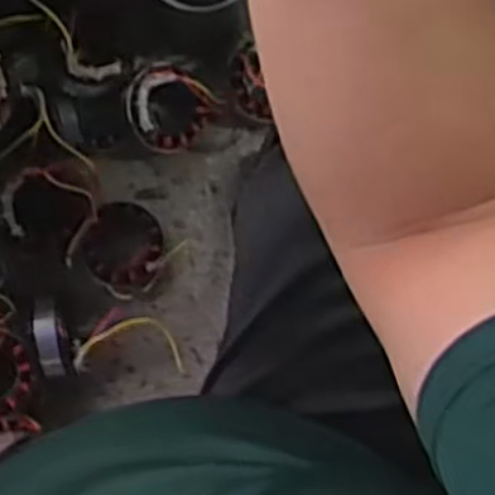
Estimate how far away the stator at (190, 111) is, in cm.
95.0
